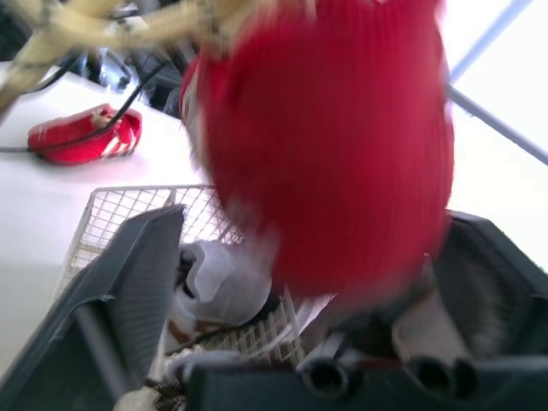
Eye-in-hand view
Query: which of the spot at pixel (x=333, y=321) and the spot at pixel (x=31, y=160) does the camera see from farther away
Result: The spot at pixel (x=31, y=160)
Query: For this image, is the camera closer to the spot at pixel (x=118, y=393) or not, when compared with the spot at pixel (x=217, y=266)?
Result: Yes
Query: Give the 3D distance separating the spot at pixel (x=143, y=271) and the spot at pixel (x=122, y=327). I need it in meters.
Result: 0.013 m
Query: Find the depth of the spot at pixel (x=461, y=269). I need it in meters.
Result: 0.080 m
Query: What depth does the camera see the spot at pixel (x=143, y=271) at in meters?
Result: 0.073 m
